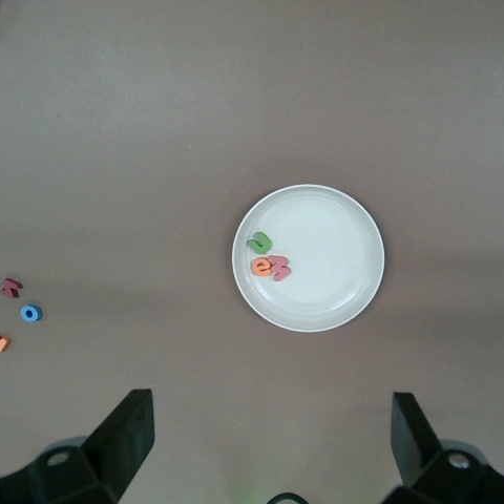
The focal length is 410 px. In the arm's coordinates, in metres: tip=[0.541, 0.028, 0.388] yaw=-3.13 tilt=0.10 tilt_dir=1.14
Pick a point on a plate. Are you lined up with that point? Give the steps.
Plate: pixel (327, 236)
Going straight down, the gripper lands at: (304, 238)
Gap right in the image ≈ 0.029 m
Gap up in the image ≈ 0.003 m
Image right, in the arm's axes = (cos(yaw), sin(yaw)) = (cos(-3.13), sin(-3.13)) = (-1.000, -0.012)
Image up, in the arm's axes = (-sin(yaw), cos(yaw)) = (0.012, -1.000)
Move = gap right * image right + gap up * image up = 0.029 * (-1.000, -0.012) + 0.003 * (0.012, -1.000) = (-0.029, -0.003) m
Target = tip + move = (0.541, 0.028) + (-0.029, -0.003) = (0.512, 0.025) m
Distance to move = sqrt((-0.029)^2 + (-0.003)^2) = 0.029 m
Lined up (within 0.02 m)? 0.029 >= 0.02, so no
